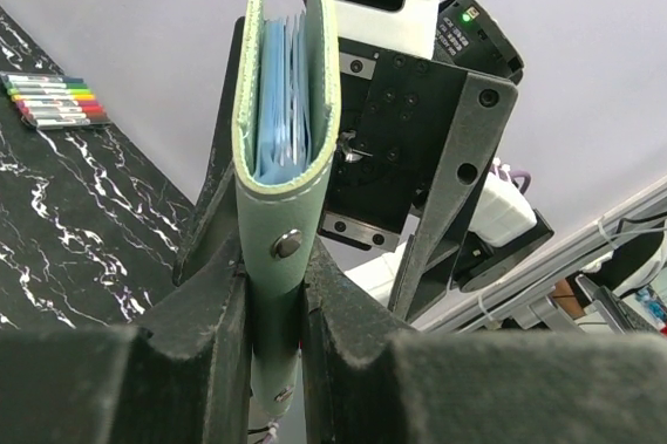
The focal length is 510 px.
Q1. How far is the fingertip position from the pale green leather? Measure in inches.
A1. 2.6 inches

